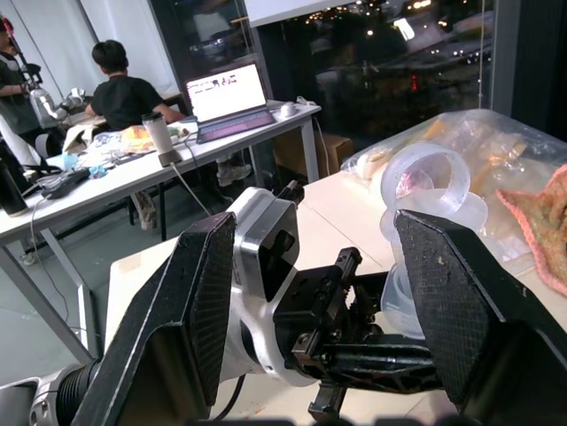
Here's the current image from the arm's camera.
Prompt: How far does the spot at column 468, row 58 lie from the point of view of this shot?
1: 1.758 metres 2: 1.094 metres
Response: 2

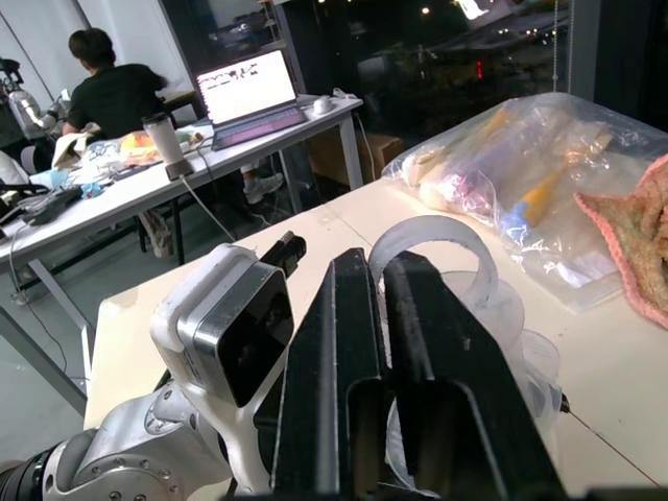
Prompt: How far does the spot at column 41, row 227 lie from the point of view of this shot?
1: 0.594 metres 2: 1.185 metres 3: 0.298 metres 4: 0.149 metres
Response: 2

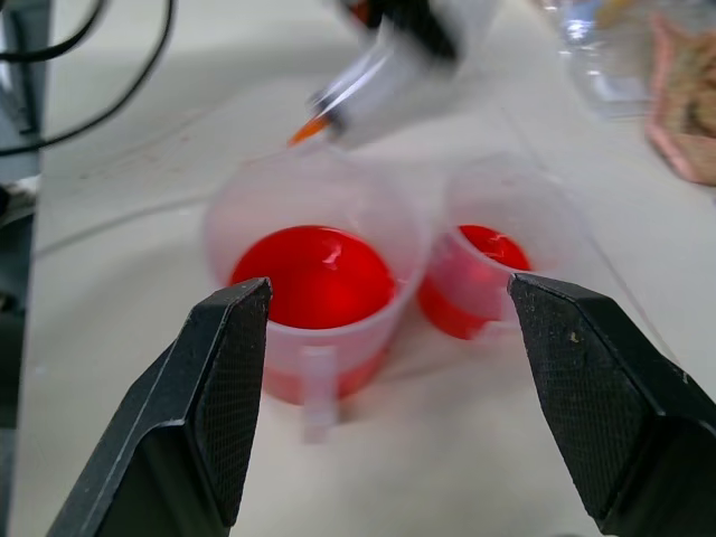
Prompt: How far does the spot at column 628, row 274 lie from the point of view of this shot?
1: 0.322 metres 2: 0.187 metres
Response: 1

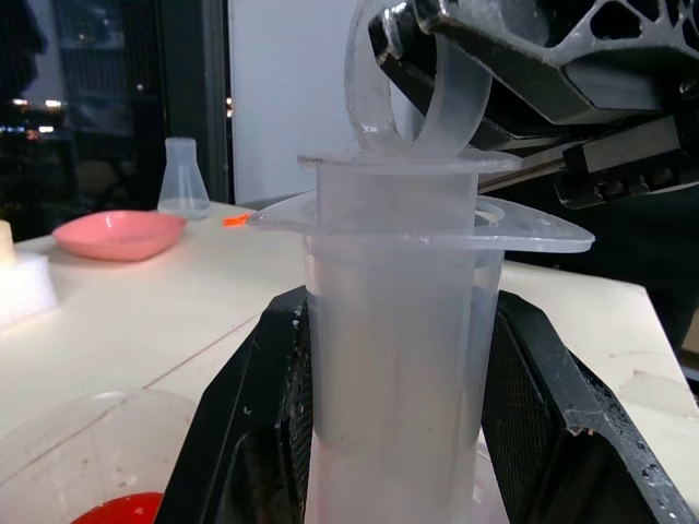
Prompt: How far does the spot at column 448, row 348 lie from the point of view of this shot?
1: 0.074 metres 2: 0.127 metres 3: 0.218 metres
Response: 1

